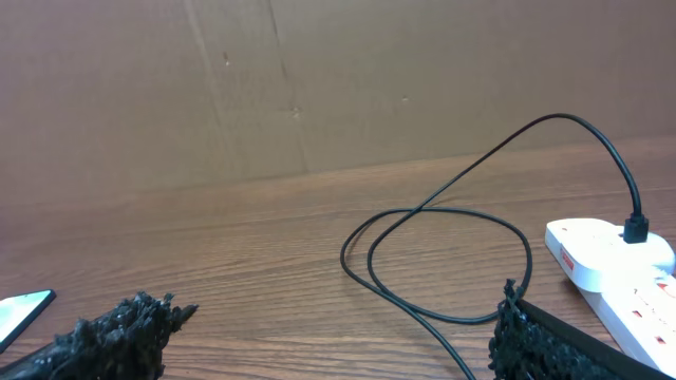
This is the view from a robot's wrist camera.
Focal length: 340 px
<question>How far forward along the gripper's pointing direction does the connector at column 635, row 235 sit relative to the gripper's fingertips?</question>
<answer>I'd say 15.4cm.</answer>
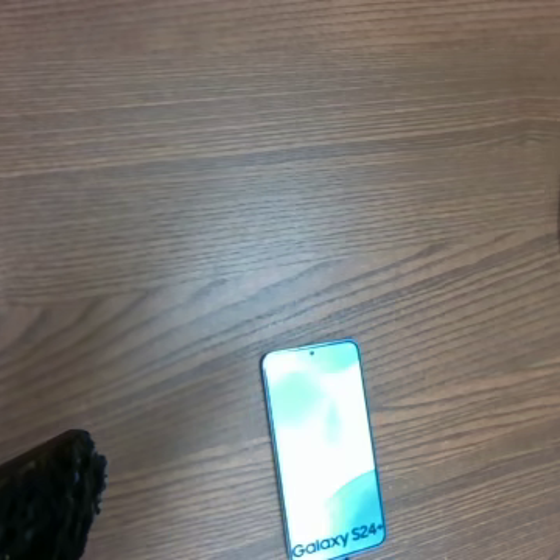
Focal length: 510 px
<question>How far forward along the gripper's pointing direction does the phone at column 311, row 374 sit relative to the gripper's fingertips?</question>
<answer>I'd say 23.9cm.</answer>
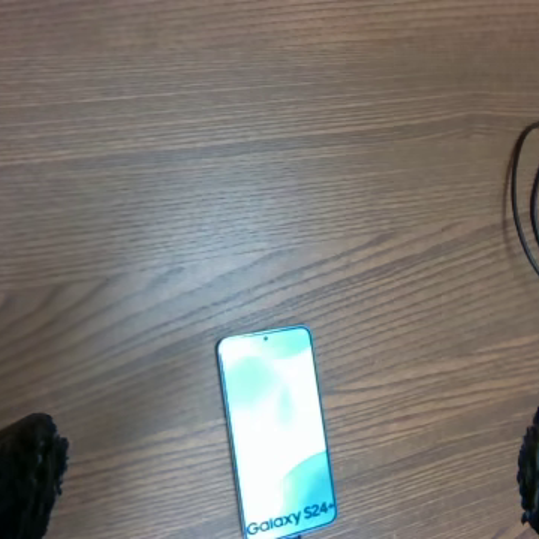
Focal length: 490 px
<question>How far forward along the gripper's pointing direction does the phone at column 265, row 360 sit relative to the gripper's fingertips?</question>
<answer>I'd say 23.9cm.</answer>
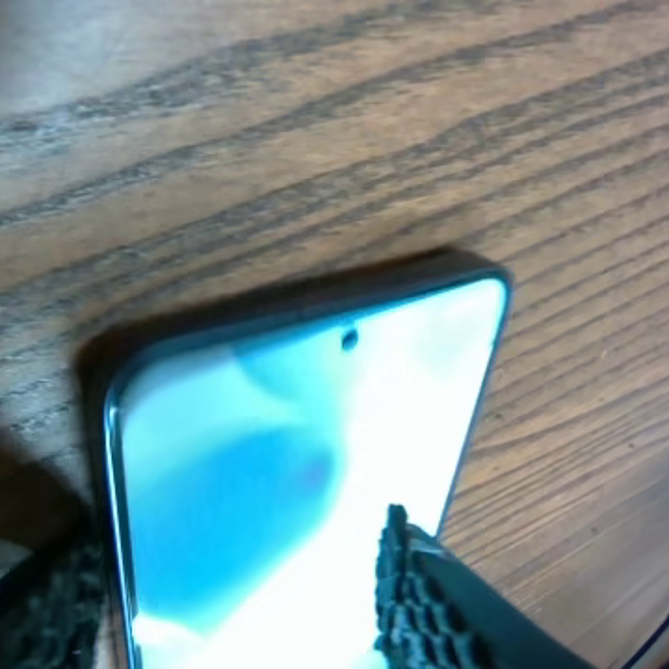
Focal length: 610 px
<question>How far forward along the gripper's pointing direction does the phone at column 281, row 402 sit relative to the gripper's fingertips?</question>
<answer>I'd say 0.7cm.</answer>
